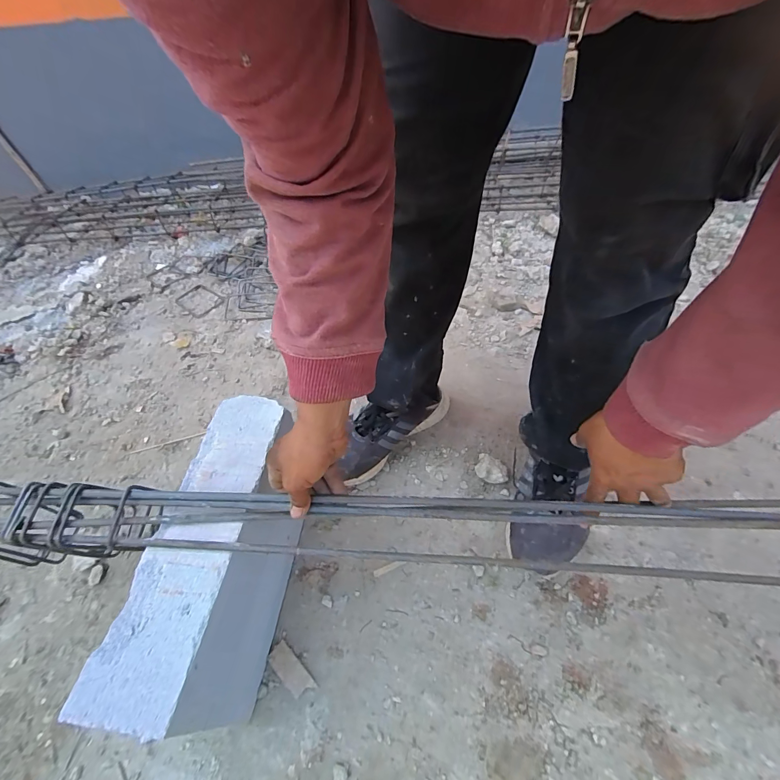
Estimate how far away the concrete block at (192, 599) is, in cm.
49.0
